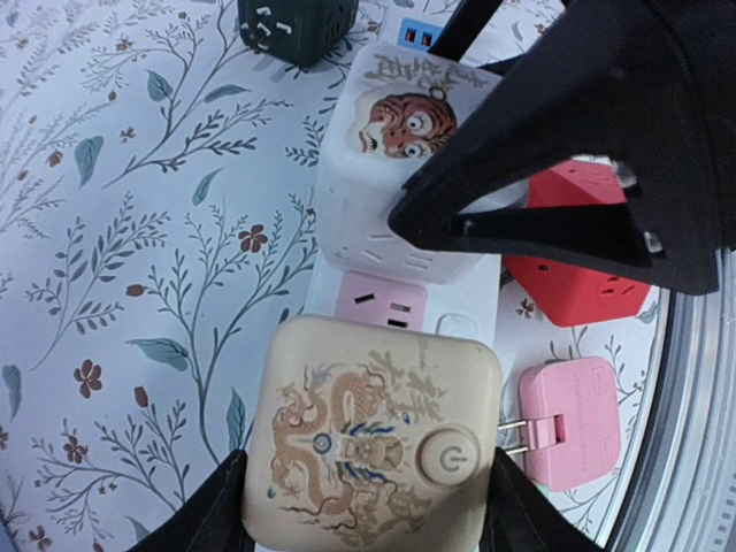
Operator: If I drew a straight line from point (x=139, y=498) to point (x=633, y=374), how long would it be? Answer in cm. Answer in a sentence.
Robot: Taking depth into account, point (x=139, y=498) and point (x=633, y=374) are 27.2cm apart.
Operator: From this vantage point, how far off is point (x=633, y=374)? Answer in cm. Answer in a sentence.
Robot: The camera is separated from point (x=633, y=374) by 19.3cm.
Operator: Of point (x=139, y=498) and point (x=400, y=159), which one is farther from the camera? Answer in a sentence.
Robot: Of the two, point (x=400, y=159) and point (x=139, y=498), the farther is point (x=139, y=498).
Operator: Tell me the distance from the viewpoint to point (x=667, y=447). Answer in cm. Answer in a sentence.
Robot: Relative to the camera, point (x=667, y=447) sits at a depth of 18.3cm.
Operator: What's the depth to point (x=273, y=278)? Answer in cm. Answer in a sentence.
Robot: The distance between the lens and point (x=273, y=278) is 17.6cm.
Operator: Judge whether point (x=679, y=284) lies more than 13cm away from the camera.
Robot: No
